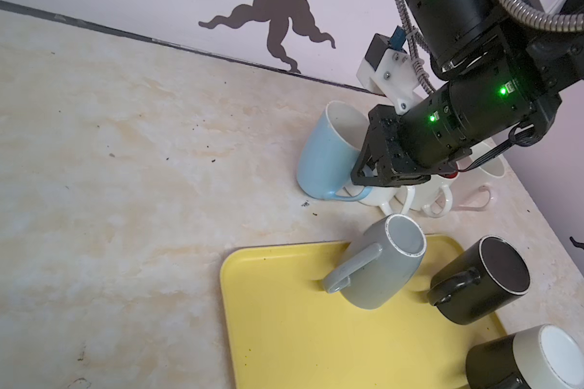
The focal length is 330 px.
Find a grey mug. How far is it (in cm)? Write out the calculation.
Location: (379, 262)
Edges: (346, 298), (415, 223)
Apparent size = √((415 - 346)² + (298 - 223)²) = 102 px
Actual size ≈ 11.7 cm
Depth = focal length × actual size / apparent size = 330 × 11.7 / 102 = 37.9 cm
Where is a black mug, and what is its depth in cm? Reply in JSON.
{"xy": [483, 280], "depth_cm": 38.7}
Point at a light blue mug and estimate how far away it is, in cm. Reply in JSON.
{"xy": [338, 137], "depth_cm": 37.3}
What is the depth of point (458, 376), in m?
0.41
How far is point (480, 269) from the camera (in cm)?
39.0
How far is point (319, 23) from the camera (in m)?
0.60
